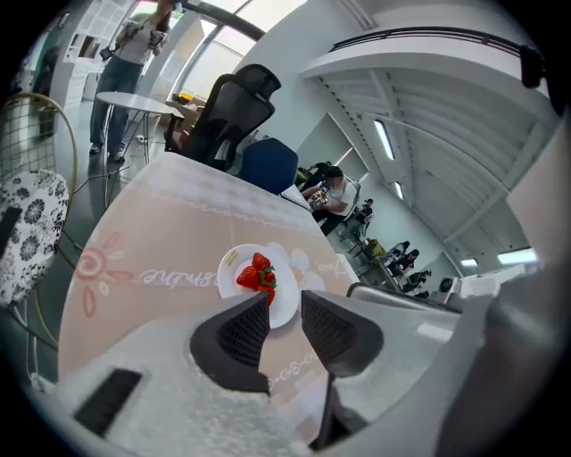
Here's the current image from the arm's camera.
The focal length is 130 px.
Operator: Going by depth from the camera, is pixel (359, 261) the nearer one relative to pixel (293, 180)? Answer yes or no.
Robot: no
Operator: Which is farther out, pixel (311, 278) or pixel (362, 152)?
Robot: pixel (362, 152)
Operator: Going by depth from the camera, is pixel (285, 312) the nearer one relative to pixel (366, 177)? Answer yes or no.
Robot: yes
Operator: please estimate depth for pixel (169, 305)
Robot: 11.6 centimetres
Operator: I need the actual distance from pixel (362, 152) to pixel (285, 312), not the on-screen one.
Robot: 591.6 centimetres
